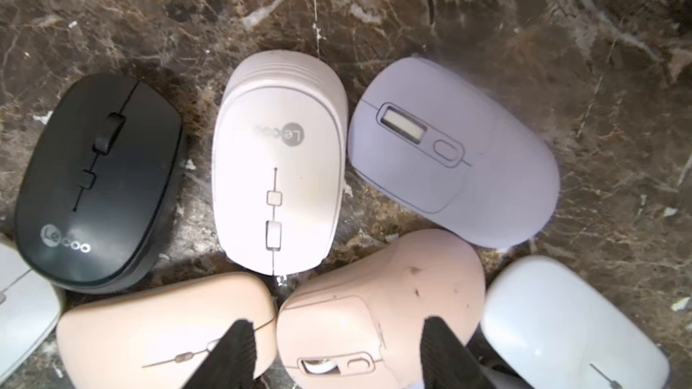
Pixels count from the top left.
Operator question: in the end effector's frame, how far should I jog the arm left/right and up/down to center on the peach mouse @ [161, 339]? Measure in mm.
left by 87 millimeters, down by 57 millimeters

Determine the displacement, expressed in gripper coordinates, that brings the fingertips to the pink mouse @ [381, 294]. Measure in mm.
right by 19 millimeters, down by 30 millimeters, forward by 41 millimeters

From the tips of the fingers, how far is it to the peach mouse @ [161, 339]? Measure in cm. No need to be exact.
11 centimeters

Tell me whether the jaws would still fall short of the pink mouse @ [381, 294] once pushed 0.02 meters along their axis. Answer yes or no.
yes

